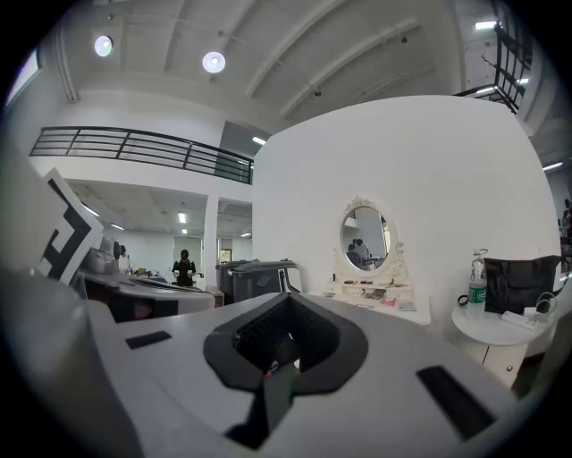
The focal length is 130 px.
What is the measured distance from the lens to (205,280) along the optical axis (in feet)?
6.919

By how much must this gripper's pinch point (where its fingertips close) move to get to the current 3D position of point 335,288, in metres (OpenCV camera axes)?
(0.428, 0.476, 1.001)

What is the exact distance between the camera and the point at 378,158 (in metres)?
0.985

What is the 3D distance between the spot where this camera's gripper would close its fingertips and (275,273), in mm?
1175

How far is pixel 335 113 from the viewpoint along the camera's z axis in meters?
1.361

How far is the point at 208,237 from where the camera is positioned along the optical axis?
2319 mm

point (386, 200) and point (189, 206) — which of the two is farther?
point (189, 206)

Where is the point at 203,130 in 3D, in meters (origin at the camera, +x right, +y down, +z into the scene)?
(-2.244, -2.615, 2.774)

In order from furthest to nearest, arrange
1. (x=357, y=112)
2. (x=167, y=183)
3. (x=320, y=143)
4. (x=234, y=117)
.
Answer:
(x=234, y=117)
(x=167, y=183)
(x=320, y=143)
(x=357, y=112)

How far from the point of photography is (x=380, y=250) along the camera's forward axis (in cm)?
97.5

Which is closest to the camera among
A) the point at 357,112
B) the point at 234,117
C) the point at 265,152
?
the point at 357,112

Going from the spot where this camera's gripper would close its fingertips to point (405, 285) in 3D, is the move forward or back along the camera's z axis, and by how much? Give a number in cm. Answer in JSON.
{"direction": "forward", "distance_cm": 62.7}

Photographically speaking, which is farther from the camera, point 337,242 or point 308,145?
point 308,145

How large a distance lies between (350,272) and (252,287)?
879 mm

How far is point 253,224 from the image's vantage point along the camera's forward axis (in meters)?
2.797

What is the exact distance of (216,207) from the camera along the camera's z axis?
8.199ft

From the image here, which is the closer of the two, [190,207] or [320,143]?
[320,143]

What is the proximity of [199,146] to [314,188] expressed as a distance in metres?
2.926

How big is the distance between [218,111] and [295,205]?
13.025 ft

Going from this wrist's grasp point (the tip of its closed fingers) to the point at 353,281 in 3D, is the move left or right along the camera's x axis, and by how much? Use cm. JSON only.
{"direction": "right", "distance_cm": 58.4}

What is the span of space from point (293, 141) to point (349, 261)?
1960 mm

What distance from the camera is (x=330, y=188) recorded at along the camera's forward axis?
137.5 cm

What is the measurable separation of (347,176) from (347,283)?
0.999 meters

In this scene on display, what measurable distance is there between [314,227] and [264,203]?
1.282 m

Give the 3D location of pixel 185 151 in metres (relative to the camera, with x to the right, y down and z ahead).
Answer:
(-2.259, -1.700, 2.324)

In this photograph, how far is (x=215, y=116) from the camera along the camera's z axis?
9.974 feet

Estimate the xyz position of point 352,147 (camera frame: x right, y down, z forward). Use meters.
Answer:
(0.658, -0.832, 1.183)
